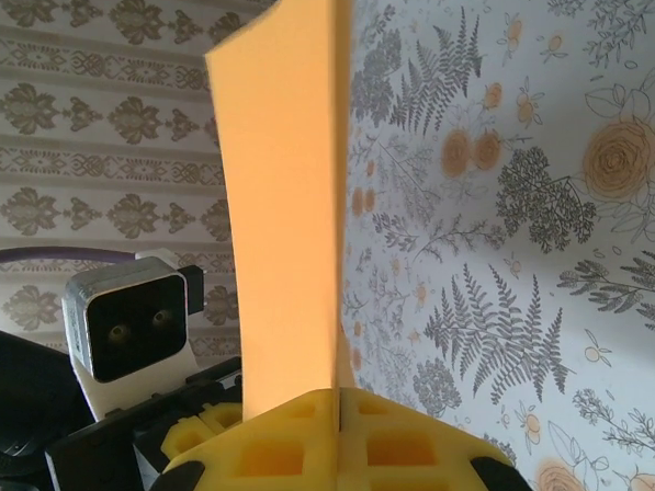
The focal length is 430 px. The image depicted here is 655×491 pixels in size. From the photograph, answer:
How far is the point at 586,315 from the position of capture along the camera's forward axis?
23.3 cm

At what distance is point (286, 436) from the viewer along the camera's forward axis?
7.0 cm

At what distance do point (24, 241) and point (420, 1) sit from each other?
0.61m

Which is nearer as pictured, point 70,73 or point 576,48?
point 576,48

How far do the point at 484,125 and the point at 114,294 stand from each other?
0.904 feet

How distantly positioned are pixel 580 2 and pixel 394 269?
0.28m

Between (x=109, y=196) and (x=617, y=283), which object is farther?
(x=109, y=196)

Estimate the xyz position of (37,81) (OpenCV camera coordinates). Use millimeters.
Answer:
(-401, -227, 591)

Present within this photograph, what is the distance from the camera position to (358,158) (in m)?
0.56

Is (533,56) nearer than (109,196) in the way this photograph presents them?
Yes

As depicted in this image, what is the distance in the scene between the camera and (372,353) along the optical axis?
503 millimetres

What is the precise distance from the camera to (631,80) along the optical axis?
0.21 meters

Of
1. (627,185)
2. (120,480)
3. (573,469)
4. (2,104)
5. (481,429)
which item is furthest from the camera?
(2,104)

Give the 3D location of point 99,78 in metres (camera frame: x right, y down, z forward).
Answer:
(-0.328, -0.240, 0.612)

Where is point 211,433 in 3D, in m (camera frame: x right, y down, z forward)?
(-0.046, 0.074, 0.169)

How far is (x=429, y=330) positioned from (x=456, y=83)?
0.706 feet

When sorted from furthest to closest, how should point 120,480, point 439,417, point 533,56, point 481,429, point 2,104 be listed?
point 2,104
point 439,417
point 481,429
point 533,56
point 120,480

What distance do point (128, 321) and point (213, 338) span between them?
22.23 inches

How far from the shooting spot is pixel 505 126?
0.980ft

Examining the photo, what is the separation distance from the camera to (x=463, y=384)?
1.107 ft

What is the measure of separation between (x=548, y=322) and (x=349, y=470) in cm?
23.9

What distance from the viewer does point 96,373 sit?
6.65 inches

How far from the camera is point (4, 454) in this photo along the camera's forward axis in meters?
0.22
